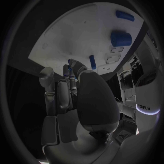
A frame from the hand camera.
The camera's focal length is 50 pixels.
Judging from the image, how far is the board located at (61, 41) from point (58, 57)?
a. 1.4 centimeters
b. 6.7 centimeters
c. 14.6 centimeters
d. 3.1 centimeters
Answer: b
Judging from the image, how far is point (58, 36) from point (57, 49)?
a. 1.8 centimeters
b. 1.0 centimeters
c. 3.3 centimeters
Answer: c
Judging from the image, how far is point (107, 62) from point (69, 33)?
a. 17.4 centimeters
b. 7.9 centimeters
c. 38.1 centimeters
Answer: a
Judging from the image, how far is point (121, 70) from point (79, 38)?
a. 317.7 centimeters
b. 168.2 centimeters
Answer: b
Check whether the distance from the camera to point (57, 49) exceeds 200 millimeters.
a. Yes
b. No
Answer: b
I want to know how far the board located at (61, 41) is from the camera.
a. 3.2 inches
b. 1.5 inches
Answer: a
